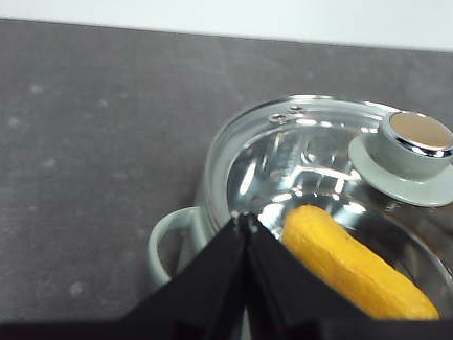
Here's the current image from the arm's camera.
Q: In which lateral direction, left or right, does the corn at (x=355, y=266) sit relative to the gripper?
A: right
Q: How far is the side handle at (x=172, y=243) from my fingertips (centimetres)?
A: 30.7 cm from the fingertips.
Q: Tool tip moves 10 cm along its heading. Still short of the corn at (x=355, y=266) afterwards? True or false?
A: True.
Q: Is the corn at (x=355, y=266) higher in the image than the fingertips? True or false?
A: False.
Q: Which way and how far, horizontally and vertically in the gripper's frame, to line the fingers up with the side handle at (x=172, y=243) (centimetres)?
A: The gripper should go 6.4 cm to the left and 16.8 cm down.
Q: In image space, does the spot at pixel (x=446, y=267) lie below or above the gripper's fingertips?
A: The spot at pixel (x=446, y=267) appears below the gripper's fingertips in the image.
